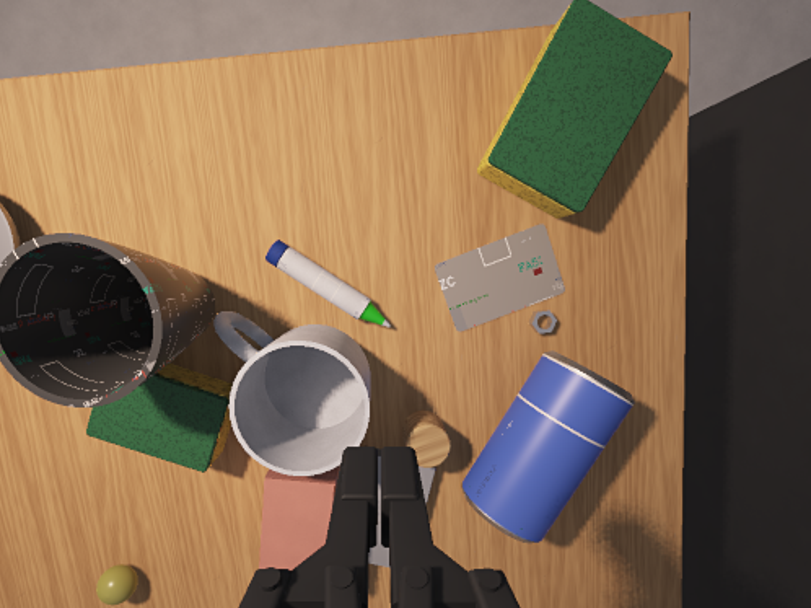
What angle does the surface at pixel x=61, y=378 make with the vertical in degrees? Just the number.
5
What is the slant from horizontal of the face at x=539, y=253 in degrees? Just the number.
0
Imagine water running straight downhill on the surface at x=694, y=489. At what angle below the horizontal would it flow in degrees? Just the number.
90
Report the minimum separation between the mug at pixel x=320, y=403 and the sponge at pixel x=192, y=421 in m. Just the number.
0.015
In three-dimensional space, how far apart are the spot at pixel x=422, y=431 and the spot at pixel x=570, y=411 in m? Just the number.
0.098
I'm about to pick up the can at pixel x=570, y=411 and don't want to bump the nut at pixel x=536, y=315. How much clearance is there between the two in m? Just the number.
0.015
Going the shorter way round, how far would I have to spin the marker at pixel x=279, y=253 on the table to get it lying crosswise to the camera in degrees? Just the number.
33
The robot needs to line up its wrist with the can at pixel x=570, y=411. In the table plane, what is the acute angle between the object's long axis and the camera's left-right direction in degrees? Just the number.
60
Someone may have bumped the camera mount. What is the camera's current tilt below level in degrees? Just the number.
84
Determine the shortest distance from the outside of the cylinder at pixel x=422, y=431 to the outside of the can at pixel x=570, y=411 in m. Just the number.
0.022
